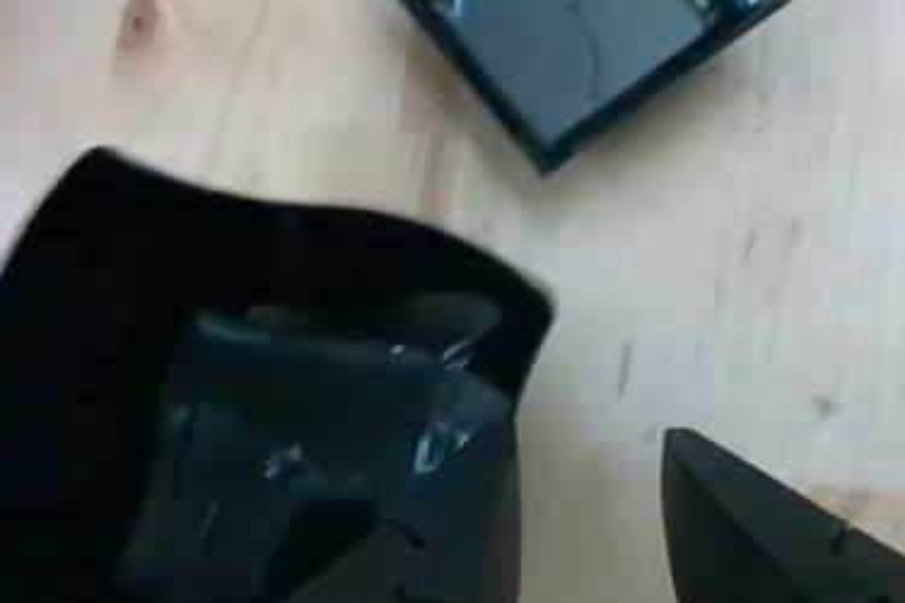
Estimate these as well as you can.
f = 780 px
Input: Along the approach direction, how far is the square plate at 184,401 past the fingertips?
Output: 0.030 m
Input: Before grasping the square plate at 184,401, should you move the gripper right?
Output: Nope
